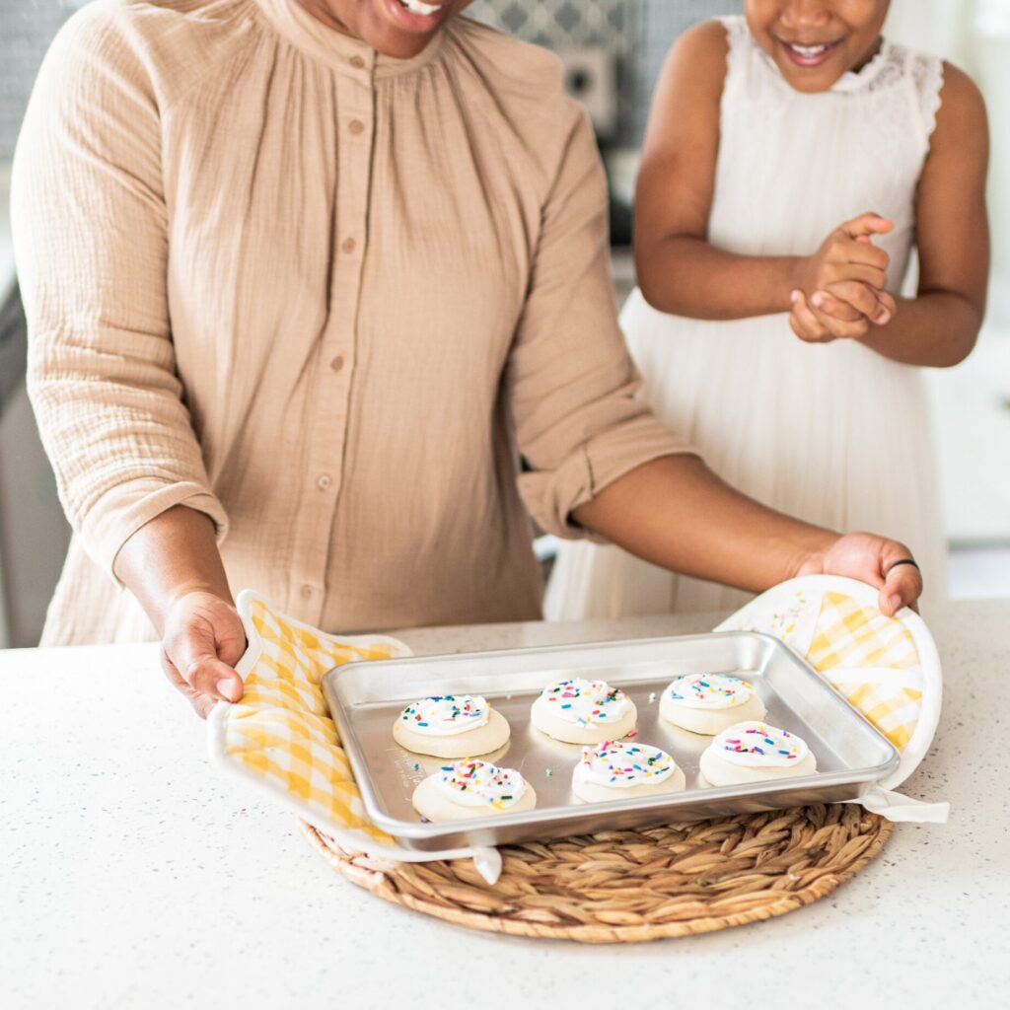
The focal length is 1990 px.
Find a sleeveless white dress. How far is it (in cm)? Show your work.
Position in the image: (758, 365)
Endpoints: (726, 607), (884, 45)
Span in pixels = √((884 - 726)² + (607 - 45)²) = 584 px
Physical span ≈ 51.0 cm
Depth = focal length · physical span / span in pixels = 1990 · 51.0 / 584 = 173.8 cm
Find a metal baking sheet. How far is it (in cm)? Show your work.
Position in the image: (556, 760)
Endpoints: (342, 737), (872, 728)
Span in pixels = √((872 - 342)² + (737 - 728)²) = 530 px
Physical span ≈ 33.5 cm
Depth = focal length · physical span / span in pixels = 1990 · 33.5 / 530 = 125.8 cm
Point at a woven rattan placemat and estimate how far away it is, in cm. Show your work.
Position in the image: (636, 877)
Endpoints: (341, 873), (883, 844)
Span in pixels = √((883 - 341)² + (873 - 844)²) = 543 px
Physical span ≈ 30.4 cm
Depth = focal length · physical span / span in pixels = 1990 · 30.4 / 543 = 111.4 cm
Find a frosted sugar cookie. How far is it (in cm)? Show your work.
Position in the image: (471, 792)
Endpoints: (411, 797), (533, 788)
Span in pixels = √((533 - 411)² + (797 - 788)²) = 122 px
Physical span ≈ 7.0 cm
Depth = focal length · physical span / span in pixels = 1990 · 7.0 / 122 = 114.2 cm
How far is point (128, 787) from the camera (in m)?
1.224
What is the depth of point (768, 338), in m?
1.738
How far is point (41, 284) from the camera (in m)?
1.420
